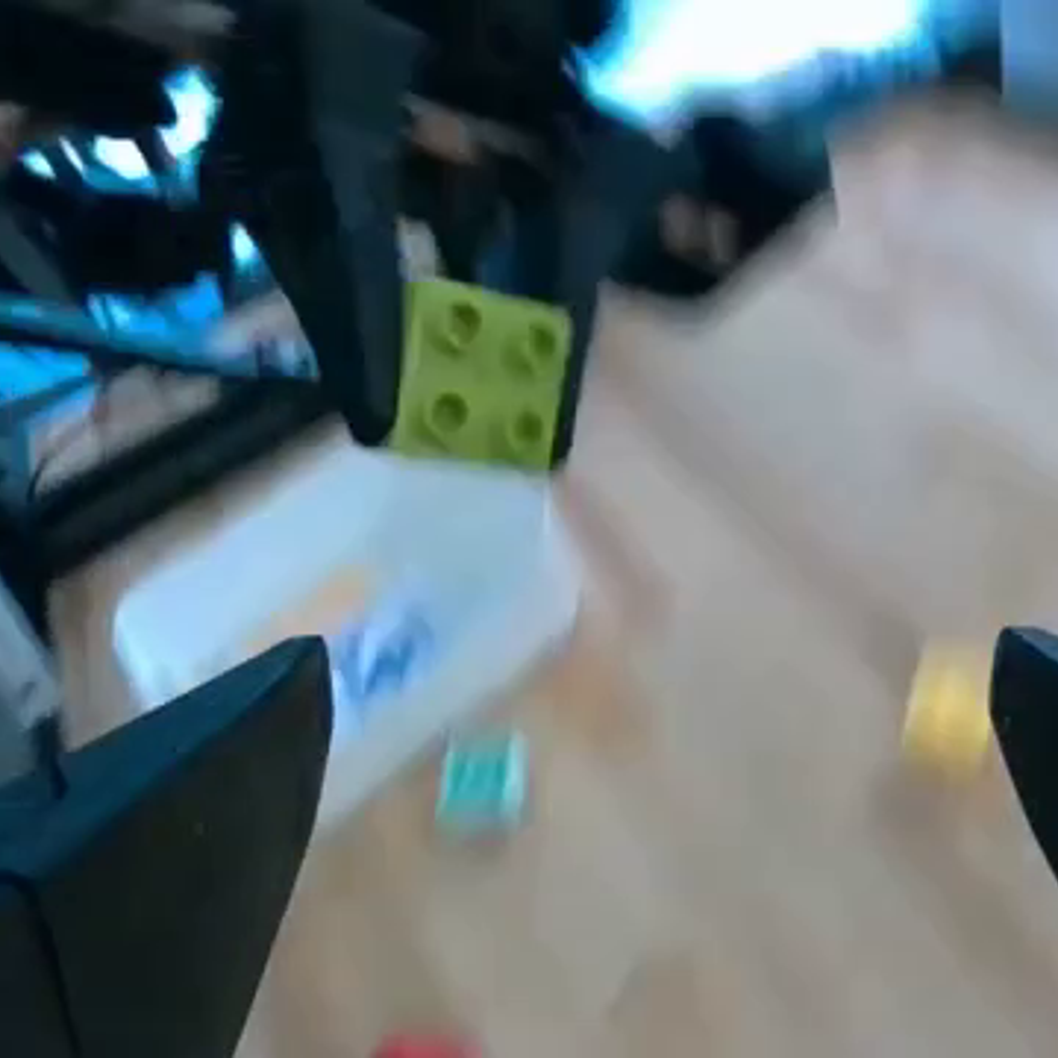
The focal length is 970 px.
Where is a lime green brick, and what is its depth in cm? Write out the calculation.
Location: (486, 339)
Edge pixels: (471, 459), (492, 292)
Apparent span = √((492 - 471)² + (459 - 292)²) = 168 px
Physical span ≈ 3.0 cm
Depth = focal length · physical span / apparent span = 970 · 3.0 / 168 = 17.3 cm
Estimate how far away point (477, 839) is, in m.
0.424
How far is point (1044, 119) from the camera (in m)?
0.667
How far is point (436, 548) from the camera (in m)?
0.529
